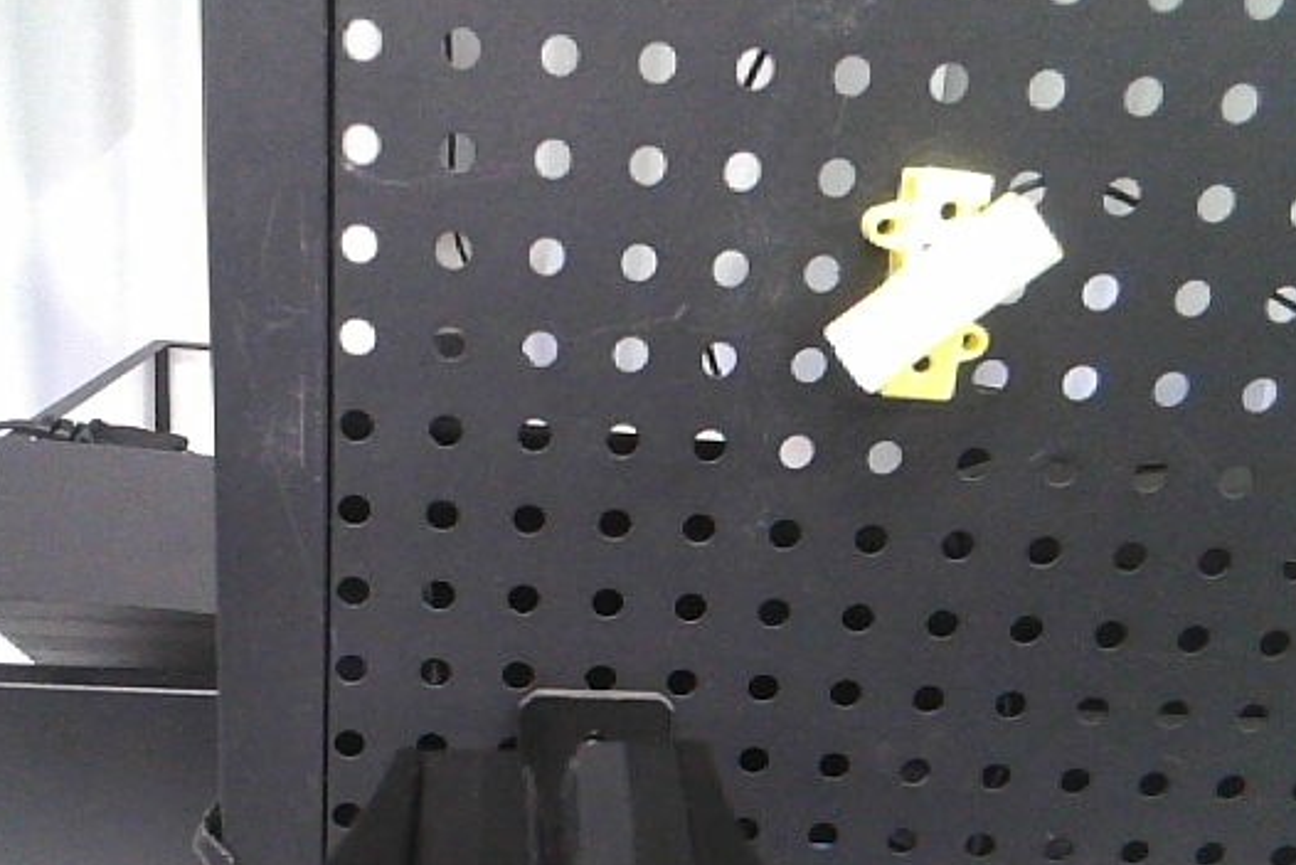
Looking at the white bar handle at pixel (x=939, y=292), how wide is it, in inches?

Approximately 0.5 in.

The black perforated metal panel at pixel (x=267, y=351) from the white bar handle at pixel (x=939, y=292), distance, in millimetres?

~111 mm

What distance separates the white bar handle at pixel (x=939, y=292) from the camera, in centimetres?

19.3 cm or so.

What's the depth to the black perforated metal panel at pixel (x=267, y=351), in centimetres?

It's 20.8 cm away.

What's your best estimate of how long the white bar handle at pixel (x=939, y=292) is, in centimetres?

Roughly 3.7 cm at its longest.

